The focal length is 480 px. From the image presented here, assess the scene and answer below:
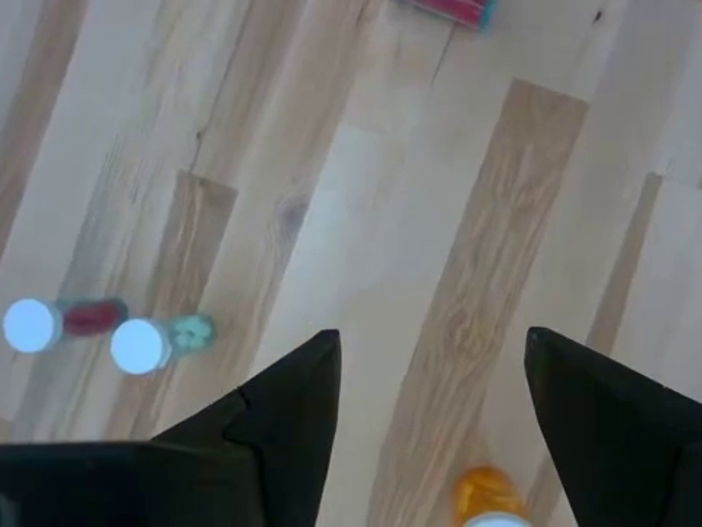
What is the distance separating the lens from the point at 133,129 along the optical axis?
0.30 metres

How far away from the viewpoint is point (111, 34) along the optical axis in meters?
0.31

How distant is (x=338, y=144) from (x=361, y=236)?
56 millimetres

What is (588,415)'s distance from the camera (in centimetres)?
7.5

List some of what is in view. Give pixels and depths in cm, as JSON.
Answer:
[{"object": "orange bottle", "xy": [487, 498], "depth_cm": 23.7}]

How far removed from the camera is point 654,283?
0.25 m

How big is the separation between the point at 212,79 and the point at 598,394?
0.29m

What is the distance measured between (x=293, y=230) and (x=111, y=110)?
138mm

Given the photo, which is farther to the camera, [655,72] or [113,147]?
[113,147]

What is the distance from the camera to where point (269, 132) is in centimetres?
28.9

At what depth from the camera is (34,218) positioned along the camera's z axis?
0.31 meters

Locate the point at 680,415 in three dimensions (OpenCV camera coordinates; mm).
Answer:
(46, 21, 61)

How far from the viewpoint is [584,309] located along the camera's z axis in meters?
0.26

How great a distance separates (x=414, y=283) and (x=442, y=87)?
11.5 centimetres

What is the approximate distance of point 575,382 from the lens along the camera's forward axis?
79 mm

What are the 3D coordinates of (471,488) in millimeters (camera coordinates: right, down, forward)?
(67, 124, 254)

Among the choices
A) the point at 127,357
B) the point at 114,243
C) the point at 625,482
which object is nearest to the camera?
the point at 625,482

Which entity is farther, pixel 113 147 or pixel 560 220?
pixel 113 147
